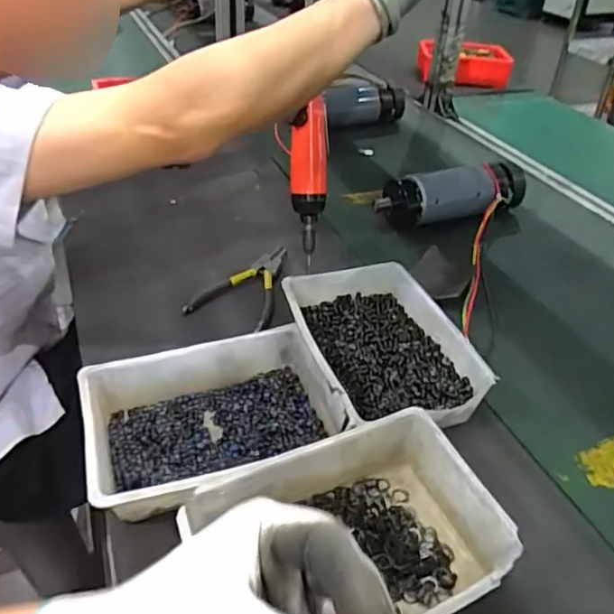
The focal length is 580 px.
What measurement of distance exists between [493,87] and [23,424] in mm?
1233

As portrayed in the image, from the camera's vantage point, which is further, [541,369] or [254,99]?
[541,369]

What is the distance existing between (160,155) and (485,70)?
1124 millimetres

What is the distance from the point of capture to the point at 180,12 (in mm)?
1916

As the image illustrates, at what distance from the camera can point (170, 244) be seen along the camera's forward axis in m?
0.76

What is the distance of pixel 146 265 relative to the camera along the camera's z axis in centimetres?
72.4

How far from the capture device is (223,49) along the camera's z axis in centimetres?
44.6

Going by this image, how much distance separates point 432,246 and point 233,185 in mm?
349

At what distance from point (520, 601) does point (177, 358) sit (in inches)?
13.06

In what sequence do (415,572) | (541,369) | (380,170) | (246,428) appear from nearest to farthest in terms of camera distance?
(415,572), (246,428), (541,369), (380,170)

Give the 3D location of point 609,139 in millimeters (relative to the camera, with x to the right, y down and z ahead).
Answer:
(687, -381, 1313)

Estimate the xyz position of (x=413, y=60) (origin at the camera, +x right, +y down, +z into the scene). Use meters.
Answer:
(0.263, -0.610, 1.427)

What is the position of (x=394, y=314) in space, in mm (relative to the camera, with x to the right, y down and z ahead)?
(94, 8, 625)

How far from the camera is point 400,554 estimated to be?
0.42m

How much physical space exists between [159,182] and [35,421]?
38.4 cm

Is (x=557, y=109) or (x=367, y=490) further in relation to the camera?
(x=557, y=109)

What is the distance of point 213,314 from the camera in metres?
0.66

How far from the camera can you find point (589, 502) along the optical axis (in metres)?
0.48

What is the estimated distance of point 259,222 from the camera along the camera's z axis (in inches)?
32.40

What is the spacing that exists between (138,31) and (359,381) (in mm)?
1505

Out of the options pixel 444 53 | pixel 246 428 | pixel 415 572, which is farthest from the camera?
pixel 444 53

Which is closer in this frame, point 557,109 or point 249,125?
point 249,125

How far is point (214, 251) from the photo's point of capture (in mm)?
755
